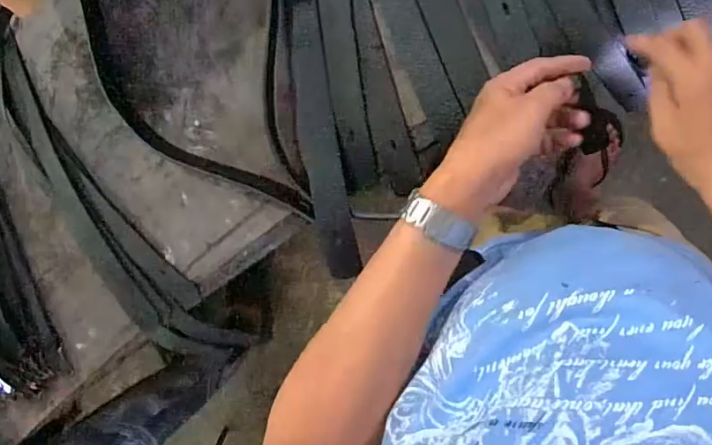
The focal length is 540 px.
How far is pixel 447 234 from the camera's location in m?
0.369

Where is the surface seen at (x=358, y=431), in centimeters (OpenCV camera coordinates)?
(-0.3, 13.8, 34.4)

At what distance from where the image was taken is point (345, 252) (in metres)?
0.553

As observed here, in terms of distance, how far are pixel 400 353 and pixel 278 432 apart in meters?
0.101

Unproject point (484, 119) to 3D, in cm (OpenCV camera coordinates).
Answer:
(8.9, -7.3, 36.9)

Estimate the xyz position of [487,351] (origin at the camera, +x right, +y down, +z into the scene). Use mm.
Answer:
(74, 75, 300)

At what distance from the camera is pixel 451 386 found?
0.301m

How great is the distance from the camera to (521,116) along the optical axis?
1.193ft

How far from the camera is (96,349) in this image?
722mm

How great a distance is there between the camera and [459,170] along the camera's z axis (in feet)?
1.179

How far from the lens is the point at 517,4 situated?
45.1 cm

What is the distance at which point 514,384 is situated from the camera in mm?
267

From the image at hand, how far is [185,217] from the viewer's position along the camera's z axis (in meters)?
0.613
